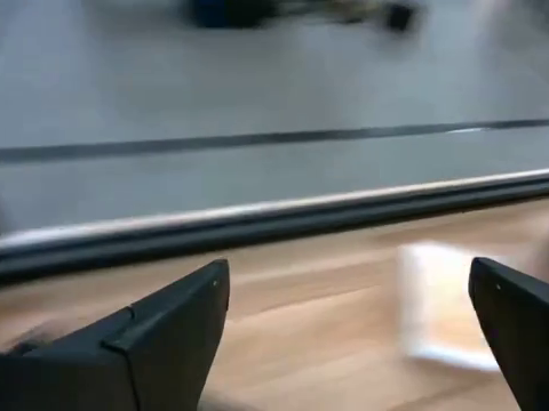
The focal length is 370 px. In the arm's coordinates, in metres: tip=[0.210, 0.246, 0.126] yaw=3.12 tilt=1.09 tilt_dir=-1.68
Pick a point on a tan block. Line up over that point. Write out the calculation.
Tan block: at (442, 303)
Spot straight below the gripper: (296, 403)
Offset right in the image ~ 0.103 m
Offset up in the image ~ 0.072 m
Image right, in the arm's axes = (cos(yaw), sin(yaw)) = (cos(3.12), sin(3.12)) = (-1.000, 0.022)
Image up, in the arm's axes = (-sin(yaw), cos(yaw)) = (-0.022, -1.000)
Move = offset right * image right + offset up * image up = 0.103 * (-1.000, 0.022) + 0.072 * (-0.022, -1.000) = (-0.105, -0.070) m
Goal = tip + move = (0.210, 0.246) + (-0.105, -0.070) = (0.105, 0.176) m
Length of the move = sqrt((-0.105)**2 + (-0.070)**2) = 0.126 m
Lined up before moving (within 0.02 m)? 0.126 >= 0.02, so no
